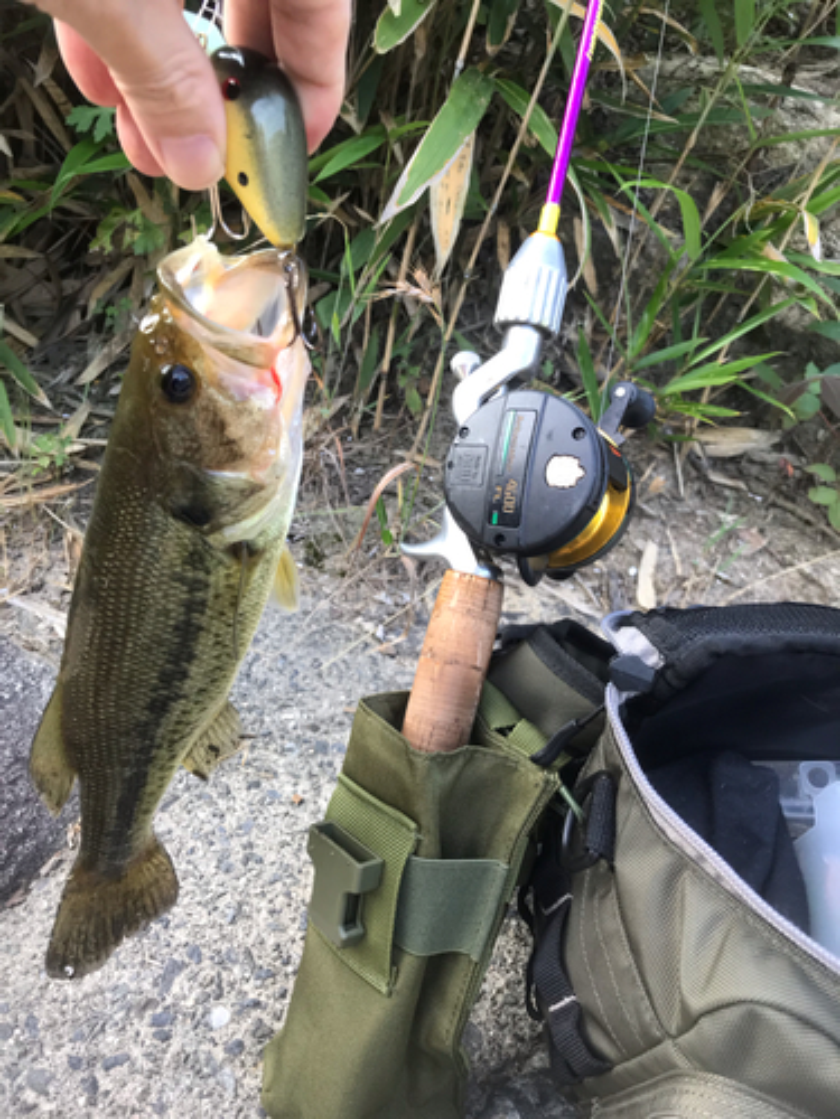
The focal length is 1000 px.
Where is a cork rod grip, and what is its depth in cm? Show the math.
Location: (453, 663)
Endpoints: (431, 753), (476, 576)
Apparent size = √((476 - 431)² + (753 - 576)²) = 183 px
Real size ≈ 7.1 cm
Depth = focal length · real size / apparent size = 1000 · 7.1 / 183 = 38.8 cm
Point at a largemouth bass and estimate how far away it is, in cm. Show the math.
Location: (171, 580)
Endpoints: (77, 976), (245, 258)
Apparent size = √((245 - 77)² + (976 - 258)²) = 737 px
Real size ≈ 24.9 cm
Depth = focal length · real size / apparent size = 1000 · 24.9 / 737 = 33.8 cm
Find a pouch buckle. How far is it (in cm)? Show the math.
Location: (341, 882)
Endpoints: (337, 824), (343, 947)
Apparent size = √((343 - 337)² + (947 - 824)²) = 123 px
Real size ≈ 4.6 cm
Depth = focal length · real size / apparent size = 1000 · 4.6 / 123 = 37.4 cm
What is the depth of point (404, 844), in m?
0.362
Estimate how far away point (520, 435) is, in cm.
36.7
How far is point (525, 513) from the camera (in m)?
0.362
